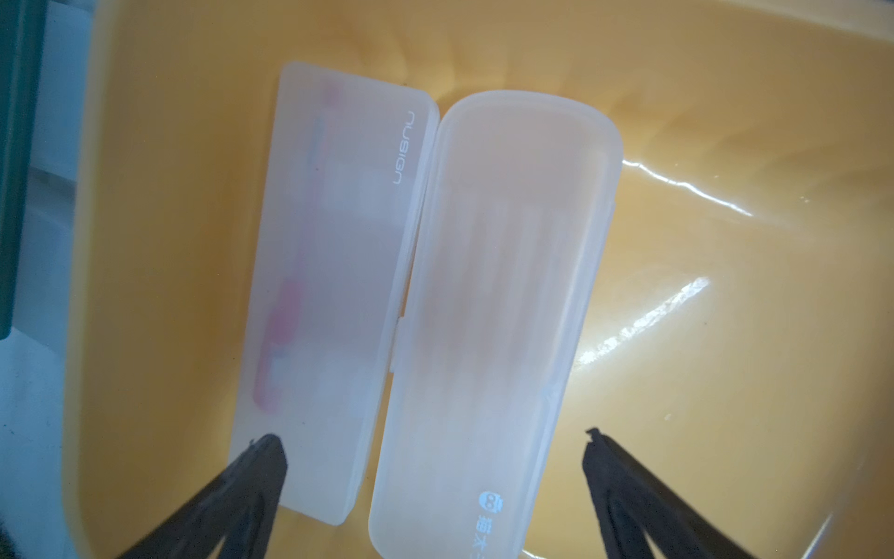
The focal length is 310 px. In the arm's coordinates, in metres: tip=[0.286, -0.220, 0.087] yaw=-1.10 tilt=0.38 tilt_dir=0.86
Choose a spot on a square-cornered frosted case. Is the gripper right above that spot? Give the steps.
Square-cornered frosted case: at (334, 290)
Going straight down, the gripper lands at: (456, 380)
Offset right in the image ≈ -0.057 m
Offset up in the image ≈ 0.038 m
Image right, in the arm's axes = (cos(yaw), sin(yaw)) = (cos(-1.10), sin(-1.10)) = (0.454, -0.891)
Image up, in the arm's axes = (-sin(yaw), cos(yaw)) = (0.891, 0.454)
Move = offset right · image right + offset up · image up = -0.057 · (0.454, -0.891) + 0.038 · (0.891, 0.454) = (0.008, 0.068) m
Goal = tip + move = (0.286, -0.220) + (0.008, 0.068) = (0.294, -0.152) m
Length of the move = √(0.008² + 0.068²) = 0.068 m
Lined up (within 0.02 m)? 0.068 ≥ 0.02, so no
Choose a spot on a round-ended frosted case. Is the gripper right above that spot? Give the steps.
Round-ended frosted case: at (503, 300)
Going straight down, the gripper lands at: (456, 380)
Offset right in the image ≈ 0.020 m
Offset up in the image ≈ 0.036 m
Image right, in the arm's axes = (cos(yaw), sin(yaw)) = (cos(-1.10), sin(-1.10)) = (0.454, -0.891)
Image up, in the arm's axes = (-sin(yaw), cos(yaw)) = (0.891, 0.454)
Move = offset right · image right + offset up · image up = 0.020 · (0.454, -0.891) + 0.036 · (0.891, 0.454) = (0.041, -0.001) m
Goal = tip + move = (0.286, -0.220) + (0.041, -0.001) = (0.327, -0.221) m
Length of the move = √(0.041² + (-0.001)²) = 0.041 m
Lined up (within 0.02 m)? 0.041 ≥ 0.02, so no
